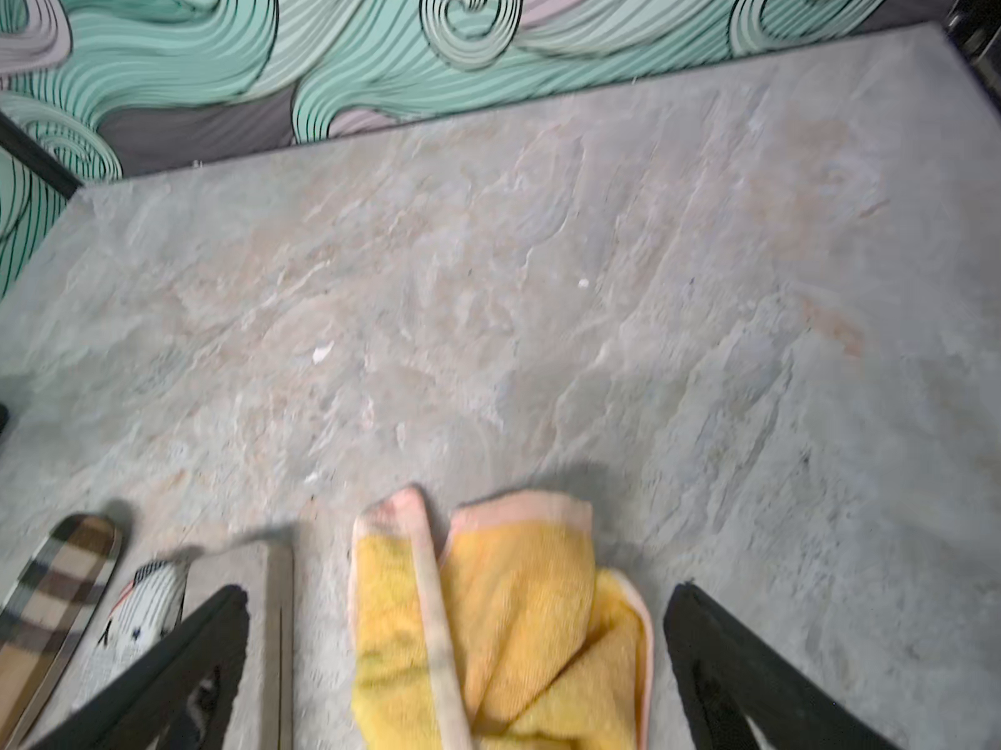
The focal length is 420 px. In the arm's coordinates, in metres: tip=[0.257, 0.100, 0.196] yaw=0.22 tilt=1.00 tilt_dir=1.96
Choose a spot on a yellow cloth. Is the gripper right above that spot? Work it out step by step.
Yellow cloth: at (504, 642)
Where the gripper would land: (532, 622)
Offset right in the image: about -0.016 m
Offset up in the image: about -0.009 m
Image right, in the arm's axes = (cos(yaw), sin(yaw)) = (cos(0.22), sin(0.22)) = (0.976, 0.218)
Image up, in the arm's axes = (-sin(yaw), cos(yaw)) = (-0.218, 0.976)
Move = offset right * image right + offset up * image up = -0.016 * (0.976, 0.218) + (-0.009) * (-0.218, 0.976) = (-0.014, -0.012) m
Goal = tip + move = (0.257, 0.100) + (-0.014, -0.012) = (0.243, 0.088) m
Distance to move = sqrt((-0.014)^2 + (-0.012)^2) = 0.018 m
Lined up (within 0.02 m)? 0.018 < 0.02, so yes
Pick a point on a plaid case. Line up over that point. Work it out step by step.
Plaid case: at (41, 620)
Where the gripper would land: (532, 622)
Offset right in the image: about -0.365 m
Offset up in the image: about -0.002 m
Image right, in the arm's axes = (cos(yaw), sin(yaw)) = (cos(0.22), sin(0.22)) = (0.976, 0.218)
Image up, in the arm's axes = (-sin(yaw), cos(yaw)) = (-0.218, 0.976)
Move = offset right * image right + offset up * image up = -0.365 * (0.976, 0.218) + (-0.002) * (-0.218, 0.976) = (-0.356, -0.082) m
Goal = tip + move = (0.257, 0.100) + (-0.356, -0.082) = (-0.099, 0.018) m
Distance to move = sqrt((-0.356)^2 + (-0.082)^2) = 0.365 m
Lined up before moving (within 0.02 m)? 0.365 >= 0.02, so no
